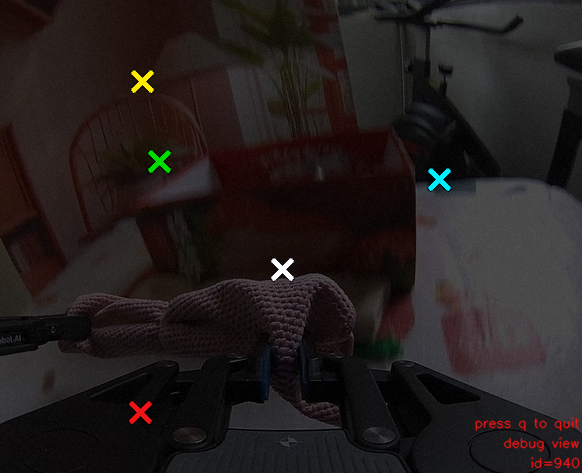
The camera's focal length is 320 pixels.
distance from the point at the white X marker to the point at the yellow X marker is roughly 29.4 in
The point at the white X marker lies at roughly 13.2 in from the camera.
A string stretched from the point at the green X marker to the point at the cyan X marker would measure 36.9 in.
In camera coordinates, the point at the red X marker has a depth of 2.3 in.
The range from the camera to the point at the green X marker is 33.8 in.
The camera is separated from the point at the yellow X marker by 29.7 in.
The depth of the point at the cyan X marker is 42.0 in.
